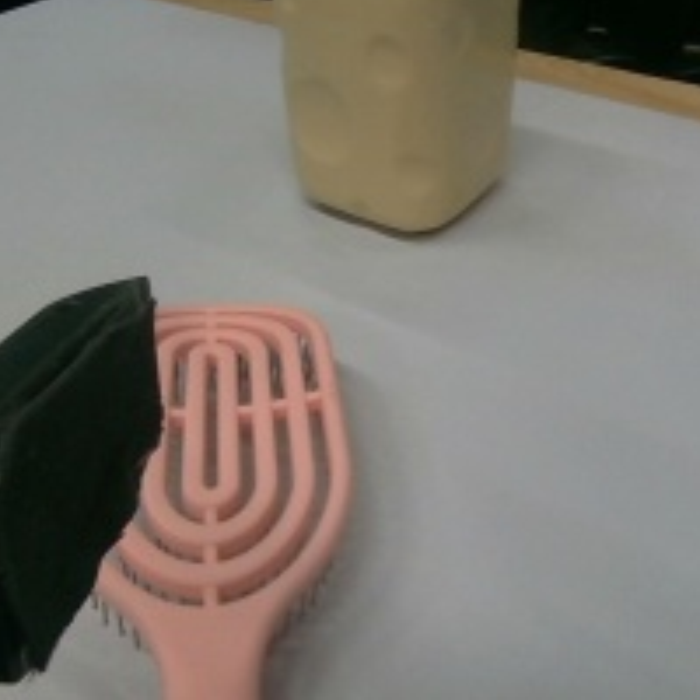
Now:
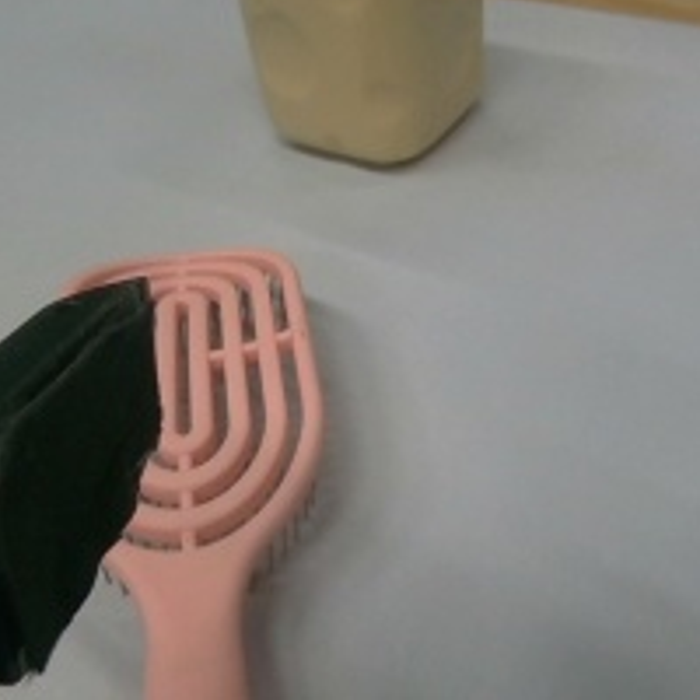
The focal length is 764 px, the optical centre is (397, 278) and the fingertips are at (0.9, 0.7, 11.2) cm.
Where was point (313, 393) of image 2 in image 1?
[341, 457]
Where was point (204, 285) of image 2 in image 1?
[234, 338]
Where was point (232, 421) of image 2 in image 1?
[259, 479]
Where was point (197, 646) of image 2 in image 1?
out of view
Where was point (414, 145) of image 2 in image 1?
[440, 216]
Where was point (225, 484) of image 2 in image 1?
[250, 542]
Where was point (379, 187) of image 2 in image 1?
[403, 254]
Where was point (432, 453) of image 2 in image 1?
[450, 524]
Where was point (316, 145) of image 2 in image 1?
[342, 208]
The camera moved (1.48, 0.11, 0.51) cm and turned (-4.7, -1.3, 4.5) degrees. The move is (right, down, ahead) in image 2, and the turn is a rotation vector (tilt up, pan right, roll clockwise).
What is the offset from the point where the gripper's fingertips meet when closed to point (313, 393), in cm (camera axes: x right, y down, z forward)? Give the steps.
Match in image 1: (341, 457)
Lens distortion: small
Corrected for the turn = (341, 457) rotated by (4.7, 1.3, -4.5) degrees = (371, 395)
Parallax in x = 371 - 313 = 58 px
Pixels from centre = 371 - 397 = -26 px
Depth = (focal length · move right - pixels from centre · move ahead) / parallax = (764 · 1.48 - (-26) · 0.51) / 58 = (1130.72 - (-13.26)) / 58 = 1143.98 / 58 = 19.7 cm
Right of the camera = (x - centre x) · depth / focal length = (313 - 397) · 19.7 / 764 = -2.2 cm
Down from the camera = (y - centre y) · depth / focal length = (393 - 278) · 19.7 / 764 = 3.0 cm
Offset = (right, down, depth) - fingertips = (-2.2, 3.0, 19.7) - (0.9, 0.7, 11.2) = (-3.1, 2.3, 8.5) cm
Between the fingers? no
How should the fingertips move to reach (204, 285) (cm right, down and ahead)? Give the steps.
Match in image 1: (234, 338)
Lens distortion: small
Corrected for the turn = (234, 338) rotated by (4.7, 1.3, -4.5) degrees = (255, 287)
Parallax in x = 255 - 204 = 51 px
Pixels from centre = 255 - 397 = -142 px
Depth = (focal length · move right - pixels from centre · move ahead) / parallax = (764 · 1.48 - (-142) · 0.51) / 51 = (1130.72 - (-72.42)) / 51 = 1203.14 / 51 = 23.6 cm
Right of the camera = (x - centre x) · depth / focal length = (204 - 397) · 23.6 / 764 = -6.0 cm
Down from the camera = (y - centre y) · depth / focal length = (285 - 278) · 23.6 / 764 = 0.2 cm
Offset = (right, down, depth) - fingertips = (-6.0, 0.2, 23.6) - (0.9, 0.7, 11.2) = (-6.9, -0.5, 12.4) cm
Between the fingers? no
